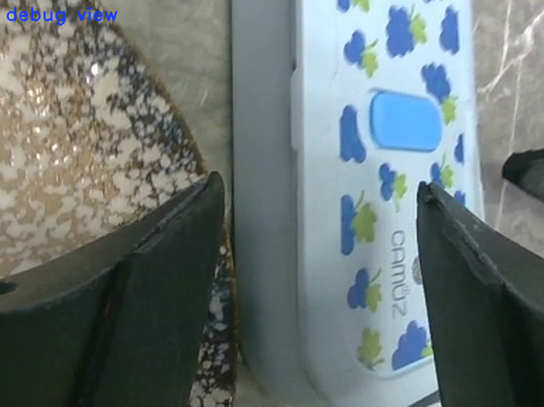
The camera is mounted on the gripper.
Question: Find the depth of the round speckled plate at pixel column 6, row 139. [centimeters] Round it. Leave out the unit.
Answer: 15

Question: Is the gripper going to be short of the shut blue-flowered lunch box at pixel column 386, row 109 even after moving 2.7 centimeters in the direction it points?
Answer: yes

